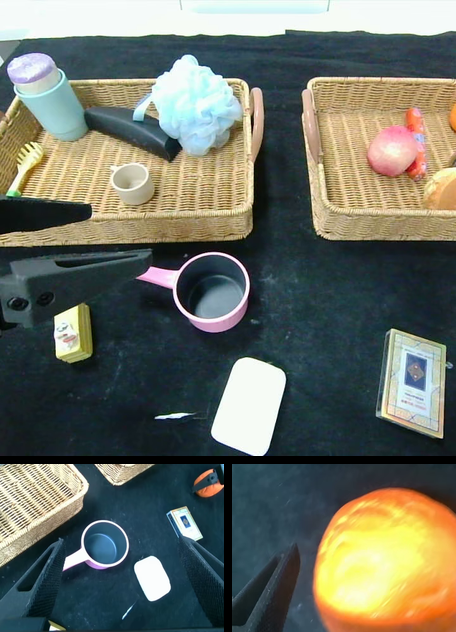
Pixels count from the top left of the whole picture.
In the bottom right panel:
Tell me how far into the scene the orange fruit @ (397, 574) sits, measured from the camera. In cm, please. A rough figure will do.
7 cm

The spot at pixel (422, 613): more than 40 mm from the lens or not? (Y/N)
Y

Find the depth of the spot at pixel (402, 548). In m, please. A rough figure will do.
0.07 m

